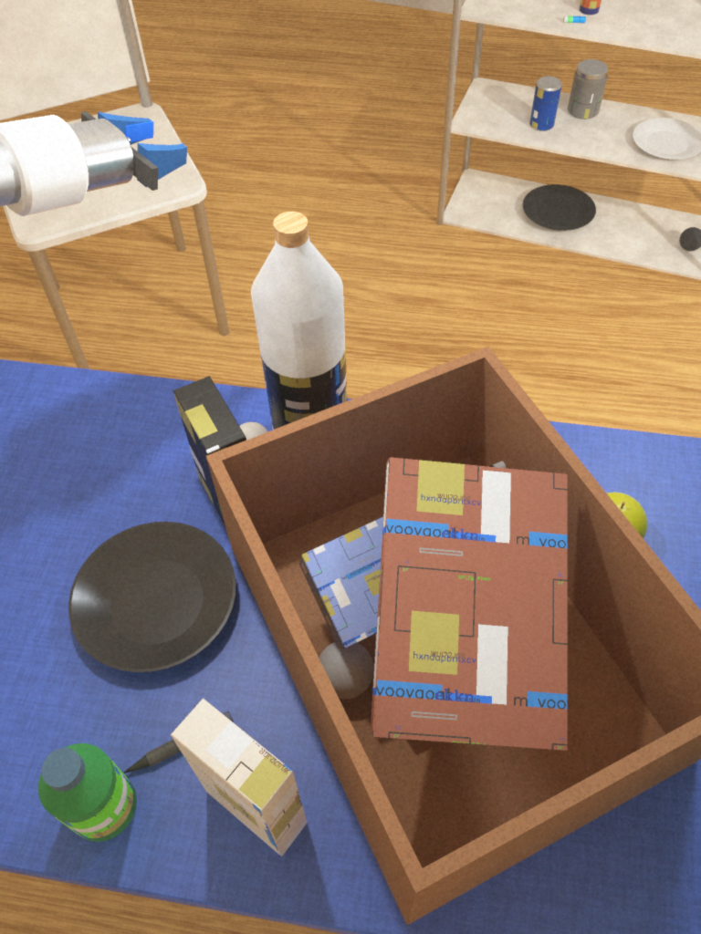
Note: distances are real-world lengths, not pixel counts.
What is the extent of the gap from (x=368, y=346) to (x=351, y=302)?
6.82 inches

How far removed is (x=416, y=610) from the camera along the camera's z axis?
0.68m

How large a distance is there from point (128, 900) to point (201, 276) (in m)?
1.61

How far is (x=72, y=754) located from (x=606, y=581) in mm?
482

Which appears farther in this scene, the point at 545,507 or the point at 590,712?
the point at 590,712

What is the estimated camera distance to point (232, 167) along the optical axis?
2.70m

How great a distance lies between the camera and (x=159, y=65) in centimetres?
306.3

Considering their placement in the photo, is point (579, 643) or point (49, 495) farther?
point (49, 495)

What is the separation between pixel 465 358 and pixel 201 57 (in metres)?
2.75

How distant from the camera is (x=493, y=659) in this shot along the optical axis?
676 millimetres

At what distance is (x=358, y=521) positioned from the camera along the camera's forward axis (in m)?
0.91

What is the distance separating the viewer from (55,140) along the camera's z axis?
0.63 m

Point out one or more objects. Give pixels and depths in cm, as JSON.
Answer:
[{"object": "ball", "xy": [348, 669], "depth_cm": 76.1}, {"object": "plate", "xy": [151, 596], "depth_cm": 86.4}]

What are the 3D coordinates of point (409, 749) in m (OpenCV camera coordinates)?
(0.054, 0.261, 0.770)

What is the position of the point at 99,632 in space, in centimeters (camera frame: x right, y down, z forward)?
(-25.2, 16.6, 83.3)

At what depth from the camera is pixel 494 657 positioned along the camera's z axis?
677 mm

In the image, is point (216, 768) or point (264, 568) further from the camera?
point (264, 568)

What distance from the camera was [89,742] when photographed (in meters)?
0.78
